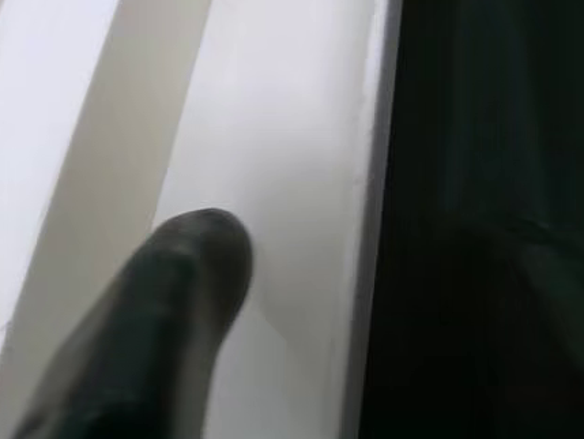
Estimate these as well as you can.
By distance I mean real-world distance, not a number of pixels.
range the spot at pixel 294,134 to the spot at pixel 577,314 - 7.2 cm
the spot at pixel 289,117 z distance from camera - 12.6 cm
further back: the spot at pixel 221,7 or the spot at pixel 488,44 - the spot at pixel 221,7
